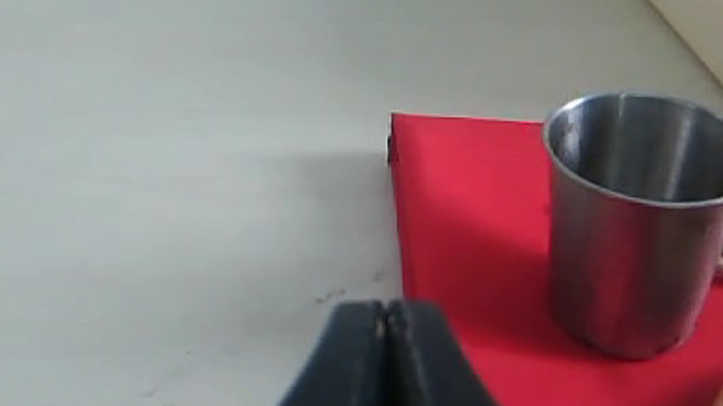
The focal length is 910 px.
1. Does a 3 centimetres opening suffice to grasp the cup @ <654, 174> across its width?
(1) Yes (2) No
2
